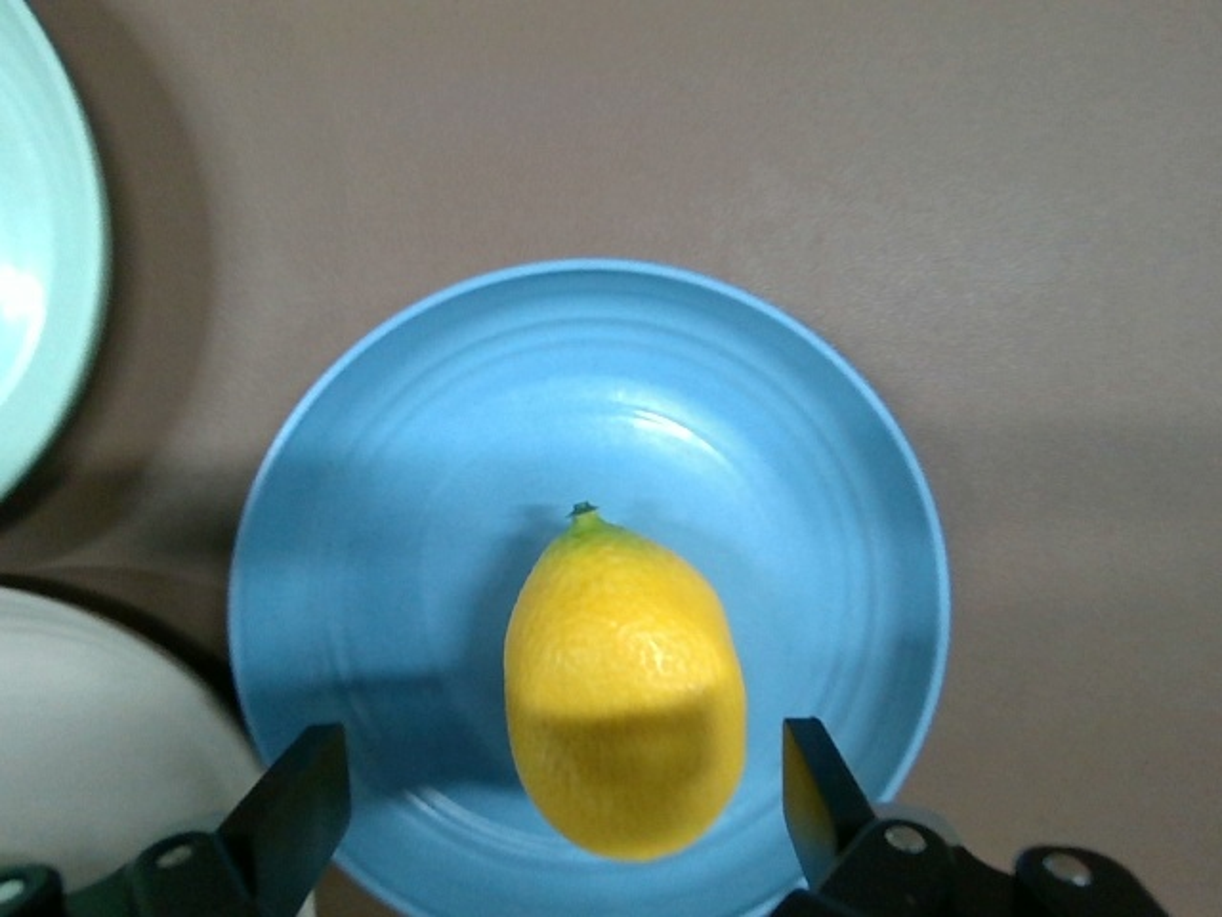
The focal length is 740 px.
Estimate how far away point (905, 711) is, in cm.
21.1
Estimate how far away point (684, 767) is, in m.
0.169
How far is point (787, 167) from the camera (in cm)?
22.2
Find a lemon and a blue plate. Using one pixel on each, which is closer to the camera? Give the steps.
Lemon: pixel (625, 696), depth ≈ 16.8 cm
Blue plate: pixel (652, 392), depth ≈ 21.7 cm
Compare the depths: 16.8 < 21.7
Answer: lemon
